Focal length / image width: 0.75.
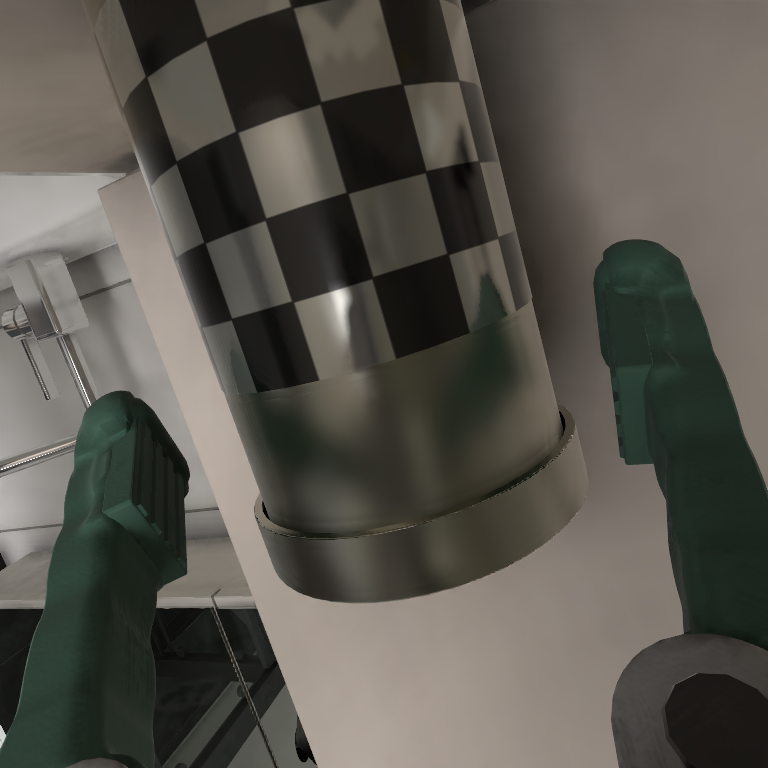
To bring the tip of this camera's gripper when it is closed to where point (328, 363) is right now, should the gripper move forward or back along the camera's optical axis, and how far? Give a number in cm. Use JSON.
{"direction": "back", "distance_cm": 2.3}

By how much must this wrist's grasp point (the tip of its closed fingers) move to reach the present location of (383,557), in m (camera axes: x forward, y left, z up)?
(-0.018, -0.002, -0.038)

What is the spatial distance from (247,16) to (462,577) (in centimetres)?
11.0

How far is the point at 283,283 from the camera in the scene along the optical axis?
0.110 metres

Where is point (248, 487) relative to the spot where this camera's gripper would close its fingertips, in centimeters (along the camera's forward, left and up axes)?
(14.3, 6.2, -5.2)

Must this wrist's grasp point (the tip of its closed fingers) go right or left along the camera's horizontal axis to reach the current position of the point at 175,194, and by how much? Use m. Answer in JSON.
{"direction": "left", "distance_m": 0.039}

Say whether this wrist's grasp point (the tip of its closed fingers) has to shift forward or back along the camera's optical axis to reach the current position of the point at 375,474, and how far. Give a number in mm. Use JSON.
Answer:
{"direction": "back", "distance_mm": 19}

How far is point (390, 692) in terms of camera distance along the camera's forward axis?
0.284 meters

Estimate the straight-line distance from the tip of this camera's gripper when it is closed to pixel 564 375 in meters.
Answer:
0.096

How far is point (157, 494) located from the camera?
4.58 inches

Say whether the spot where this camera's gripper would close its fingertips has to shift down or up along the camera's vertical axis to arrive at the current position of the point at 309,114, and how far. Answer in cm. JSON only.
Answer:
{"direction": "up", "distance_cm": 4.4}

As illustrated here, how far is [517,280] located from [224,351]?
0.213 feet

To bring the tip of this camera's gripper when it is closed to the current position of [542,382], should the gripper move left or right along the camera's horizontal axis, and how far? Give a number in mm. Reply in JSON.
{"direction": "right", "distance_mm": 38}

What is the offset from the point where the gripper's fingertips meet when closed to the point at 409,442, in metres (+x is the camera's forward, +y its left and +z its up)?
(-0.020, -0.008, -0.014)

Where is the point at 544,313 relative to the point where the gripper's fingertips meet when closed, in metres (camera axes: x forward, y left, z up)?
(0.066, -0.058, 0.021)

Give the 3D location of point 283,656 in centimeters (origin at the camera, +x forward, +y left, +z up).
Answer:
(30.5, 5.2, -14.2)

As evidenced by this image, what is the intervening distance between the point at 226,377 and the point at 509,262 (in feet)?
0.217

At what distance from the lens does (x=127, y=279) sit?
2.247 ft

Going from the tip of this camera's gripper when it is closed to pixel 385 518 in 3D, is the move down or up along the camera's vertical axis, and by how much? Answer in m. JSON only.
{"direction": "down", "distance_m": 0.030}

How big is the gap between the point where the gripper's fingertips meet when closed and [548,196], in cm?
9.6
